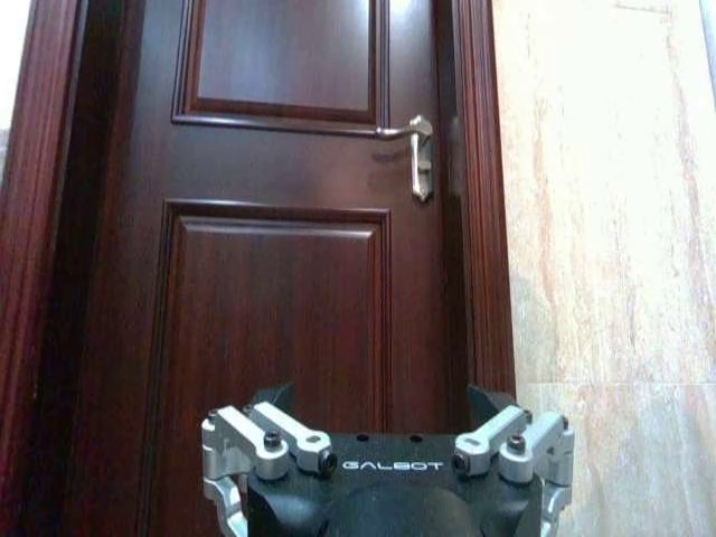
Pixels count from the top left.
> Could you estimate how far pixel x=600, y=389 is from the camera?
642 mm
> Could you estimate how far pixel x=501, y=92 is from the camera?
715 mm
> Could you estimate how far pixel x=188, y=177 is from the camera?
714 mm
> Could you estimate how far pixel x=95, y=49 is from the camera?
656 mm
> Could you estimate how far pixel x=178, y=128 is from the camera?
726 mm
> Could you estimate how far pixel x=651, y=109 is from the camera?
751 mm
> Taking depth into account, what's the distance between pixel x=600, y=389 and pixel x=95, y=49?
1024 mm
